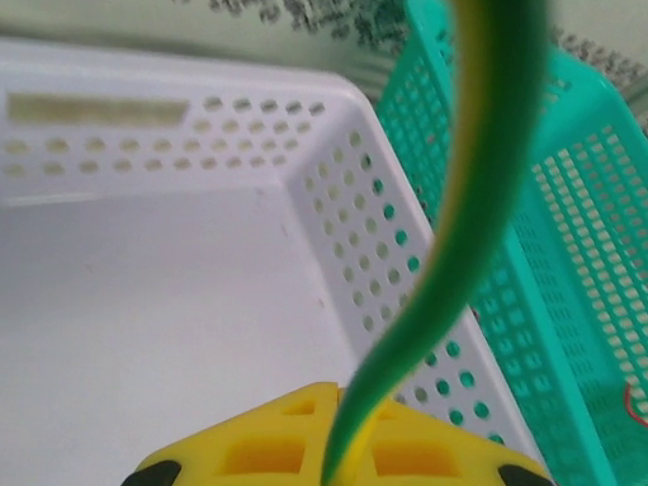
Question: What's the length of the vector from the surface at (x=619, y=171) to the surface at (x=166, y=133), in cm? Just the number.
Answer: 37.9

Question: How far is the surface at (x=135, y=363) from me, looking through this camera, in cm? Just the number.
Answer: 22.0

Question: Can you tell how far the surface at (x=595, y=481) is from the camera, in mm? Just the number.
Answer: 191

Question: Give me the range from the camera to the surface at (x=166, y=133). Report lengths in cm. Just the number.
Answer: 22.7

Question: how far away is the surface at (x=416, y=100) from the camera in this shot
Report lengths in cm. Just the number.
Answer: 29.9

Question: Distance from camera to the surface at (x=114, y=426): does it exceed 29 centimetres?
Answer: No.

